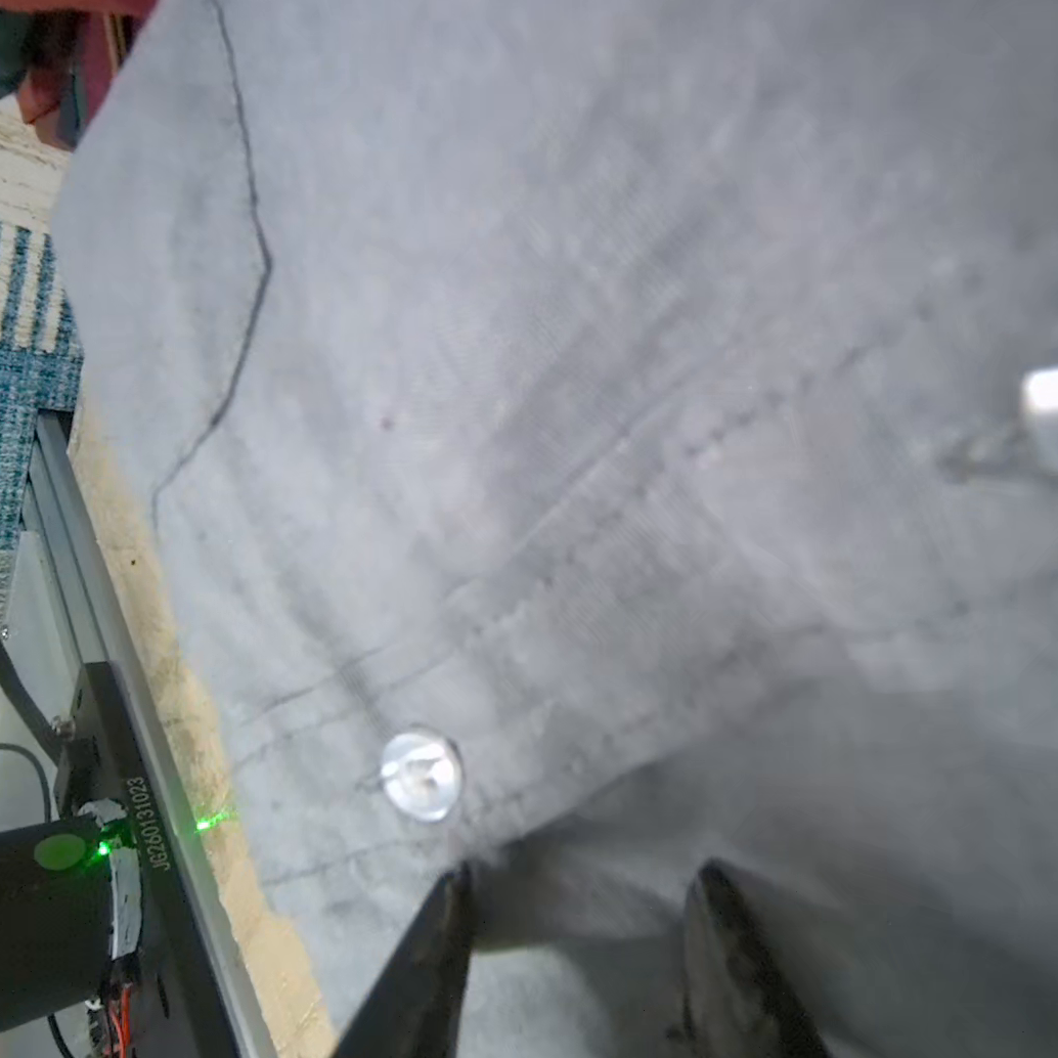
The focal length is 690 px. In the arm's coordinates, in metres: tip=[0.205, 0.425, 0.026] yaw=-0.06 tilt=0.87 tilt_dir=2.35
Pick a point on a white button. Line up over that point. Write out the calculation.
White button: at (419, 759)
Where the gripper would land: (592, 913)
Offset right in the picture ≈ -0.027 m
Offset up in the picture ≈ 0.017 m
Picture right, in the arm's axes = (cos(yaw), sin(yaw)) = (cos(-0.06), sin(-0.06)) = (0.998, -0.060)
Picture up, in the arm's axes = (-sin(yaw), cos(yaw)) = (0.060, 0.998)
Move = offset right × picture right + offset up × picture up = -0.027 × (0.998, -0.060) + 0.017 × (0.060, 0.998) = (-0.026, 0.019) m
New position = tip + move = (0.205, 0.425) + (-0.026, 0.019) = (0.179, 0.444) m
Length of the move = √((-0.026)² + 0.019²) = 0.032 m
Lined up before moving (within 0.02 m)? 0.032 ≥ 0.02, so no
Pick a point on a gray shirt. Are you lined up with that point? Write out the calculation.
Gray shirt: at (582, 252)
Where the gripper would land: (592, 913)
Offset right in the picture ≈ 0.017 m
Offset up in the picture ≈ 0.076 m
Picture right, in the arm's axes = (cos(yaw), sin(yaw)) = (cos(-0.06), sin(-0.06)) = (0.998, -0.060)
Picture up, in the arm's axes = (-sin(yaw), cos(yaw)) = (0.060, 0.998)
Move = offset right × picture right + offset up × picture up = 0.017 × (0.998, -0.060) + 0.076 × (0.060, 0.998) = (0.022, 0.075) m
New position = tip + move = (0.205, 0.425) + (0.022, 0.075) = (0.227, 0.500) m
Length of the move = √(0.022² + 0.075²) = 0.078 m
Lined up (within 0.02 m)? 0.078 ≥ 0.02, so no
